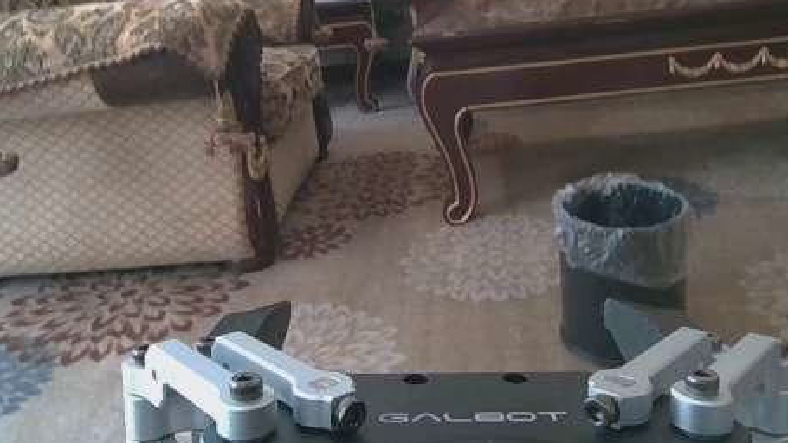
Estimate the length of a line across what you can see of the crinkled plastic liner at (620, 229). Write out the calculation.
Real span ≈ 20.6 cm
Edges: (556, 224), (686, 235)
Apparent span = √((686 - 556)² + (235 - 224)²) = 130 px
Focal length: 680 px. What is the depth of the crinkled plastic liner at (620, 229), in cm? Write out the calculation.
Depth = focal length × real span / apparent span = 680 × 20.6 / 130 = 107.8 cm
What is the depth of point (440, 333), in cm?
132.3
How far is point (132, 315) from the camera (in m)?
1.519
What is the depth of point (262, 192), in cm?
164.5
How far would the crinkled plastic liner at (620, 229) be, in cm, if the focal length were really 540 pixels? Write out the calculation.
Depth = focal length × real span / apparent span = 540 × 20.6 / 130 = 85.6 cm
